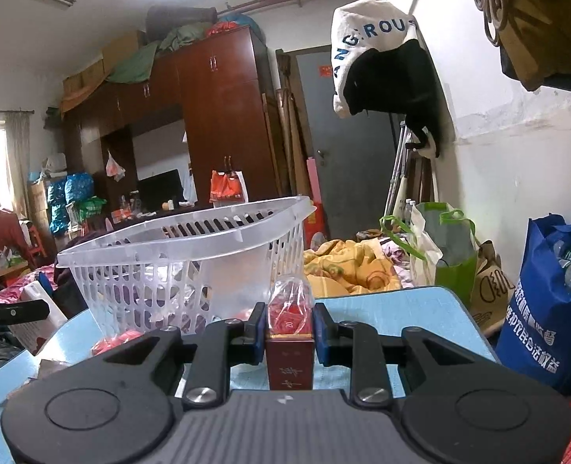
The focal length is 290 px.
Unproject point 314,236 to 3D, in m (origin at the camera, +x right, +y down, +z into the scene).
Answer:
(0.262, 0.042, 2.631)

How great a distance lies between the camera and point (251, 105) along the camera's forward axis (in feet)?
7.686

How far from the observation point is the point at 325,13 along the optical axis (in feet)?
8.045

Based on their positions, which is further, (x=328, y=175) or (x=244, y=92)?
(x=328, y=175)

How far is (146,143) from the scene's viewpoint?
122.79 inches

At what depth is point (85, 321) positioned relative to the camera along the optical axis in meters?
0.389

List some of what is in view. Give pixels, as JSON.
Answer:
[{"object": "blue shopping bag", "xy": [560, 312]}, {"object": "clear red wrapper", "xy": [290, 345]}]

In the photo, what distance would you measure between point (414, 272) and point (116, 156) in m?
3.319

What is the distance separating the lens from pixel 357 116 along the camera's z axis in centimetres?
248.8

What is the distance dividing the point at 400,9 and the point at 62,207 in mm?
3628

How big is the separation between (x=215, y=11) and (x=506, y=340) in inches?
137.39

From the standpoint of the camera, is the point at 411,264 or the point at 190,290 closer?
the point at 190,290

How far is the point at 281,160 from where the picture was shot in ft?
8.479

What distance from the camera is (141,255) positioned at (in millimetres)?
213

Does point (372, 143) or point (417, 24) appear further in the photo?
point (372, 143)

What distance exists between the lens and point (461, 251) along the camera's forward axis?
643 millimetres

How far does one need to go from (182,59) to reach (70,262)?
278.2cm

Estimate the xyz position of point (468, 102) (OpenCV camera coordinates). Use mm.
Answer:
(644, -463, 816)
